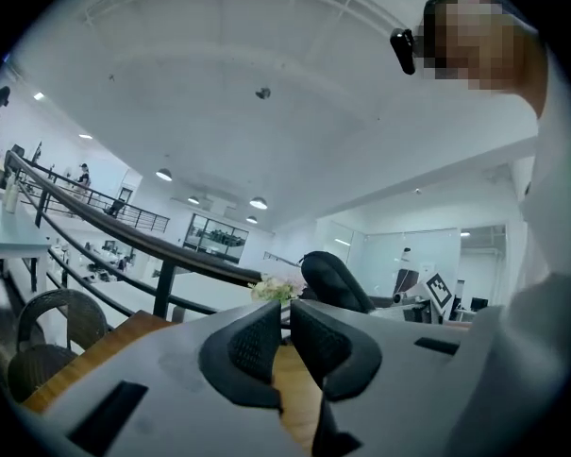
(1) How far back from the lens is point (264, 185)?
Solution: Its depth is about 15.6 ft.
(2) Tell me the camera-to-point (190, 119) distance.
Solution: I'd estimate 8.0 ft.
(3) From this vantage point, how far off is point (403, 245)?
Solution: Roughly 8.8 ft.
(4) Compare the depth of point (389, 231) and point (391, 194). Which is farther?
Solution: The farther one is point (389, 231).
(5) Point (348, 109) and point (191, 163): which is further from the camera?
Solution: Point (191, 163) lies farther out.
